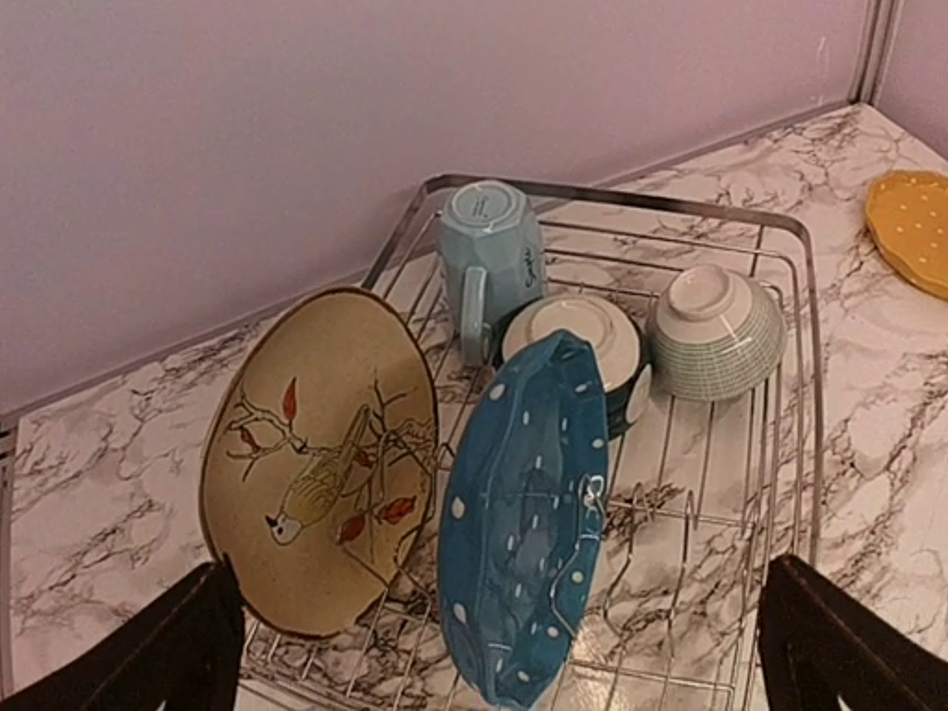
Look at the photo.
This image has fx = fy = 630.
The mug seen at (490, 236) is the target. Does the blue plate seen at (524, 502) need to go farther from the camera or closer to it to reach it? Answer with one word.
Farther.
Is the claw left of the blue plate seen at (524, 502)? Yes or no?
Yes.
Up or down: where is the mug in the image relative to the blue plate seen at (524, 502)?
Up.
